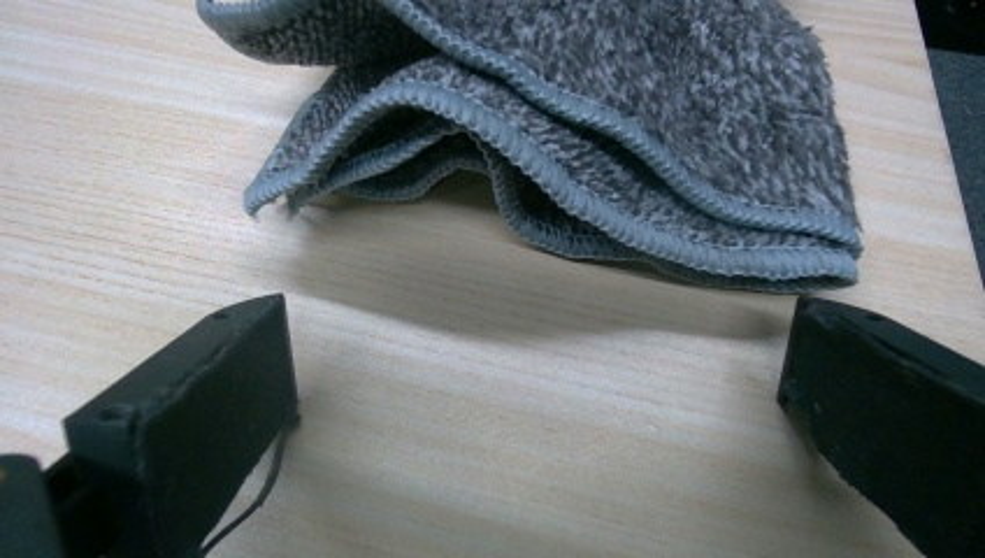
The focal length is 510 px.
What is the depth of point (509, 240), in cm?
11.3
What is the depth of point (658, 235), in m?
0.091
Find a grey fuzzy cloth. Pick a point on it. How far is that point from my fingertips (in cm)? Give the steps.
Where the fingertips would meet: at (531, 317), depth ≈ 11.2 cm
Grey fuzzy cloth: at (637, 112), depth ≈ 9.1 cm
Ahead = object depth - fingertip depth = 9.1 - 11.2 = -2.1 cm
Right of the fingertips ≈ 1.8 cm
Down from the fingertips ≈ -3.9 cm
Total distance = √(ahead² + right² + down²) = √((-2.1)² + 1.8² + (-3.9)²) = 4.8 cm
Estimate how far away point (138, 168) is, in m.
0.123
